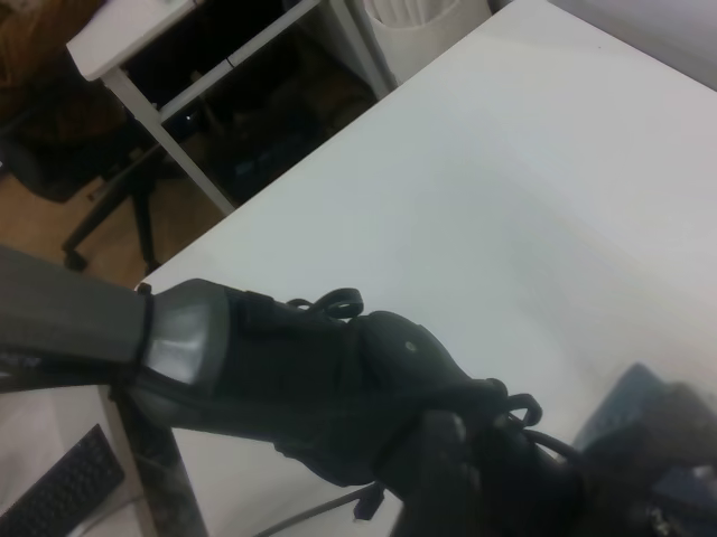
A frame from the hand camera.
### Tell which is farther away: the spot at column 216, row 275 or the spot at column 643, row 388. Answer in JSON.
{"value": "spot at column 216, row 275"}

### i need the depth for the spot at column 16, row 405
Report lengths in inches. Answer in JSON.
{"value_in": 50.5}

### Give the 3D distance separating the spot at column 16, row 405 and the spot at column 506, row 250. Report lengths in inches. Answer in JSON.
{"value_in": 41.2}

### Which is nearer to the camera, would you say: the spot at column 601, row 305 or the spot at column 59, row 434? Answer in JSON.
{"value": "spot at column 601, row 305"}

